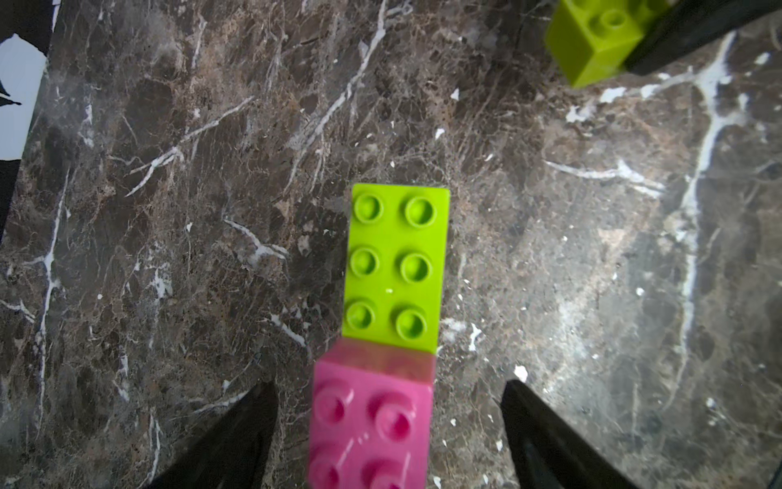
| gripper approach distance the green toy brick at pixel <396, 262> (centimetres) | 1.1 |
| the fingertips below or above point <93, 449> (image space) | above |
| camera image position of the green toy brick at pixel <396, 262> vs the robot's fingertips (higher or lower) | higher |
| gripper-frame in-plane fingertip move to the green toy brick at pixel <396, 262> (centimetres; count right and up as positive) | (0.4, 4.3) |
